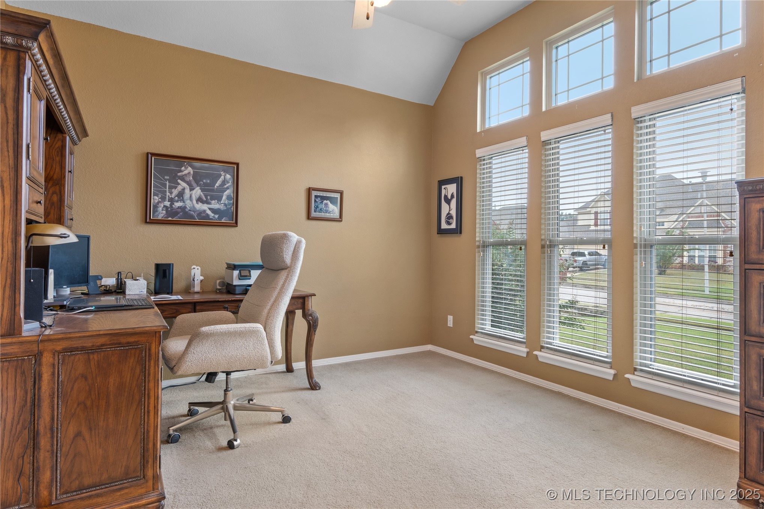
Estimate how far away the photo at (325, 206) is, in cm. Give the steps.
Opposite edges: (308, 204), (342, 204)
Real size ≈ 33.4 cm
Size in the image = 342 − 308 = 34 px
Focal length ≈ 400 px
Depth = focal length × real size / size in the image = 400 × 33.4 / 34 = 392.9 cm
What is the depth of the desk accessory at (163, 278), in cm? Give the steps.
Opposite edges: (164, 263), (163, 293)
Real size ≈ 23.5 cm
Size in the image = √((164 − 163)² + (293 − 263)²) = 30 px
Depth = focal length × real size / size in the image = 400 × 23.5 / 30 = 313.3 cm
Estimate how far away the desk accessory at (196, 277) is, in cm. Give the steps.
Opposite edges: (197, 266), (196, 292)
Real size ≈ 21.2 cm
Size in the image = √((197 − 196)² + (292 − 266)²) = 26 px
Depth = focal length × real size / size in the image = 400 × 21.2 / 26 = 326.2 cm
